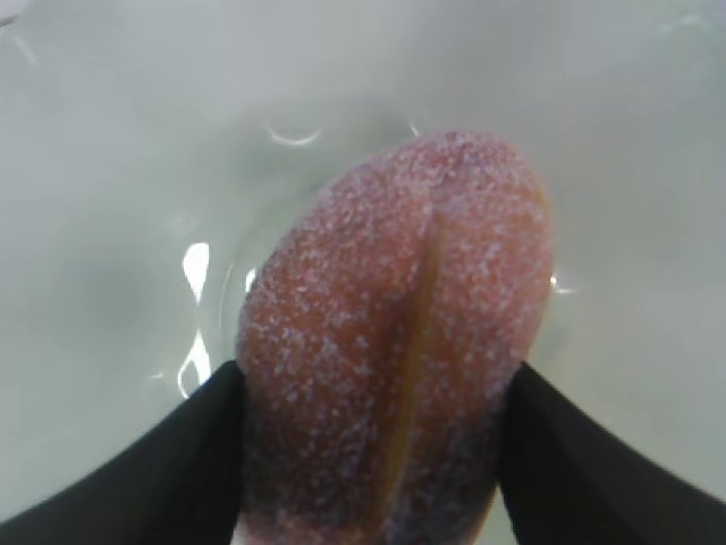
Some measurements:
### Could you check which is nearer to the camera, point 533,382 or point 51,150?
Point 533,382.

### Using depth, how far is point 10,298 from point 508,414? Report lengths in cm.
12.0 cm.

### Is point 508,414 nearer than 4.8 cm to the camera or not? Return a boolean.
False

### Between point 533,363 and point 10,298, which is nearer the lens?
Point 10,298.

### Checking: how far is point 157,57 from my camera right now? Report lengths in cm.
13.8 cm.

### Distance of point 389,45 from the lens? Report lengths in cm.
15.7 cm.

